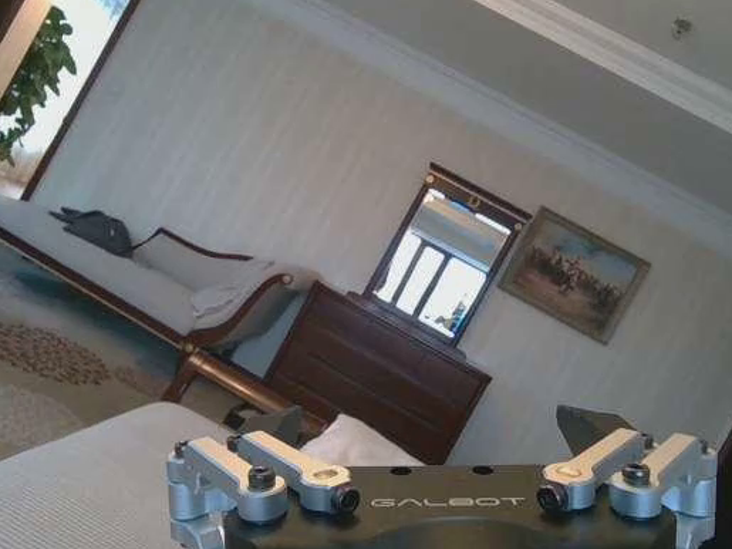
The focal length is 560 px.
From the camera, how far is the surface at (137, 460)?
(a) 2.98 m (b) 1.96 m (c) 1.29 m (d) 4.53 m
c
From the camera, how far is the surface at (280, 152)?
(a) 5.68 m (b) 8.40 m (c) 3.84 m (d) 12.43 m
c
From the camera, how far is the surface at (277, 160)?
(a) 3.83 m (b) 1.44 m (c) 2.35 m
a
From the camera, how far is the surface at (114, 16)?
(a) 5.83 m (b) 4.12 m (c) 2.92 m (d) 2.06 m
b
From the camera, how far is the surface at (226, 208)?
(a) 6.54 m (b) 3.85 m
b
